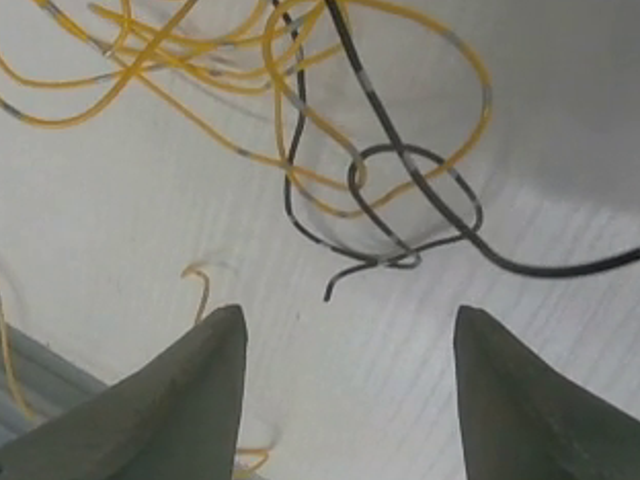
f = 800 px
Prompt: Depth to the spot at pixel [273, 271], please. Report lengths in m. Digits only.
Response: 0.226

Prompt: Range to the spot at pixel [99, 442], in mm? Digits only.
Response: 85

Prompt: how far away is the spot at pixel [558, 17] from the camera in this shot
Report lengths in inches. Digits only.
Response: 6.4

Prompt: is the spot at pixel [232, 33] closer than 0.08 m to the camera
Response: no

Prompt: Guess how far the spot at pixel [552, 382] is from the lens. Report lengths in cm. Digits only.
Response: 10.2

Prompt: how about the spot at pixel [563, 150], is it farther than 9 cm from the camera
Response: yes

